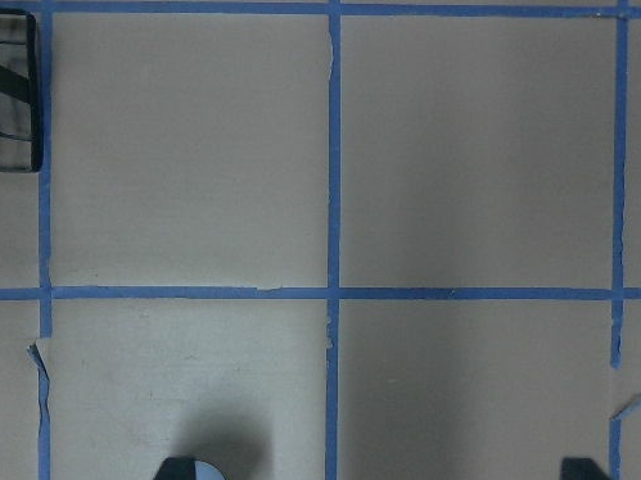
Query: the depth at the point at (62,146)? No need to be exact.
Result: 0.50 meters
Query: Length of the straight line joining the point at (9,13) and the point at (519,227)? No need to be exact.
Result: 0.46 meters
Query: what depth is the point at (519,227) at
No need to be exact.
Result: 0.50 meters
